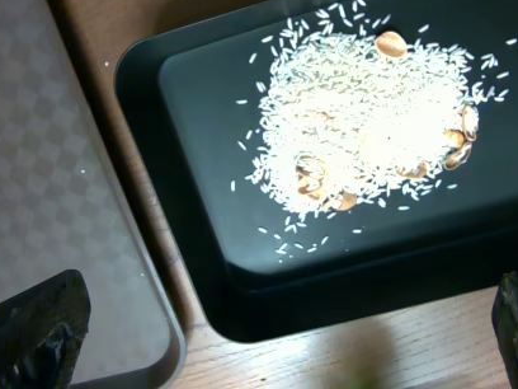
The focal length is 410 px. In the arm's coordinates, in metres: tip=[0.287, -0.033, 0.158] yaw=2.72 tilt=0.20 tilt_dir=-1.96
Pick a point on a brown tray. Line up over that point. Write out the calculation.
Brown tray: at (5, 206)
Spot straight below the gripper: (289, 154)
Gap right in the picture: about -0.188 m
Gap up in the picture: about -0.037 m
Picture right, in the arm's axes = (cos(yaw), sin(yaw)) = (cos(2.72), sin(2.72)) = (-0.912, 0.409)
Picture up, in the arm's axes = (-sin(yaw), cos(yaw)) = (-0.409, -0.912)
Move = gap right * picture right + gap up * picture up = -0.188 * (-0.912, 0.409) + (-0.037) * (-0.409, -0.912) = (0.187, -0.043) m
Target = tip + move = (0.287, -0.033) + (0.187, -0.043) = (0.474, -0.076) m
Length of the move = sqrt(0.187^2 + (-0.043)^2) = 0.192 m
Lined up before moving (within 0.02 m)? 0.192 >= 0.02, so no
